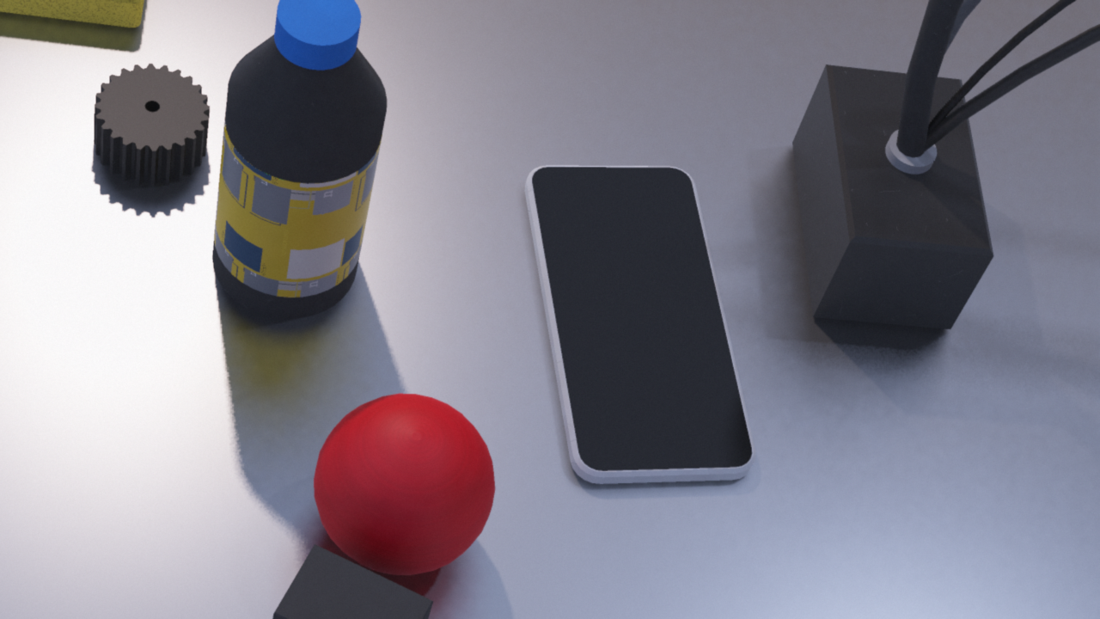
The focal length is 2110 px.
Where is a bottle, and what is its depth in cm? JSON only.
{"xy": [298, 162], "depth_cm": 77.3}
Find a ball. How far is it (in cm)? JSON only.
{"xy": [404, 484], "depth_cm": 74.6}
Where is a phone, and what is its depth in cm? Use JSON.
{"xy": [637, 326], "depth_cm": 87.2}
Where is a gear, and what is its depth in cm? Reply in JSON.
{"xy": [150, 125], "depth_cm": 86.7}
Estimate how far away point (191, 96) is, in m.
0.879
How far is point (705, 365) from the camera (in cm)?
86.7
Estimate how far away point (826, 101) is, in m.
0.909
